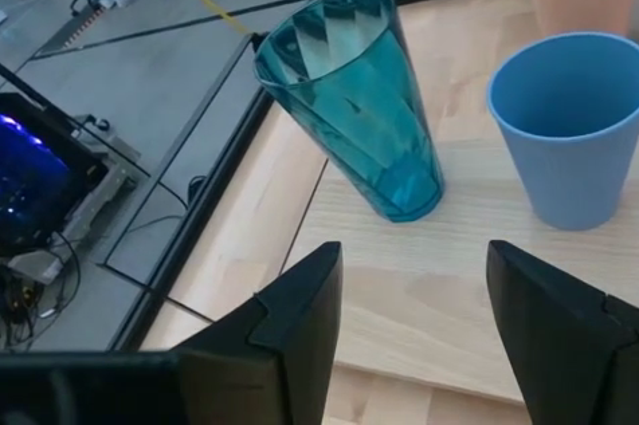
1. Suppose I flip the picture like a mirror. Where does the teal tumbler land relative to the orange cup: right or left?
Right.
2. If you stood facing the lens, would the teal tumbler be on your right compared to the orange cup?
Yes.
